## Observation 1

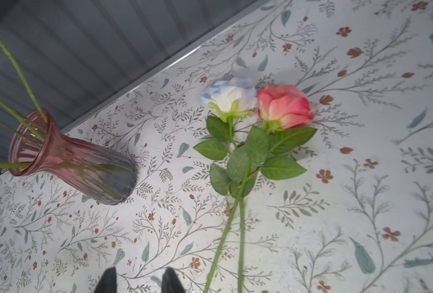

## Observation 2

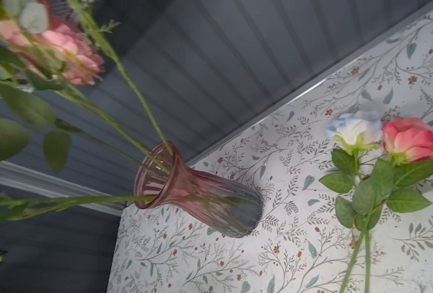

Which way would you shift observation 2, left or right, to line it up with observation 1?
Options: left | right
left
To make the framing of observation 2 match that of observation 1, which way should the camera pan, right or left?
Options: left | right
right
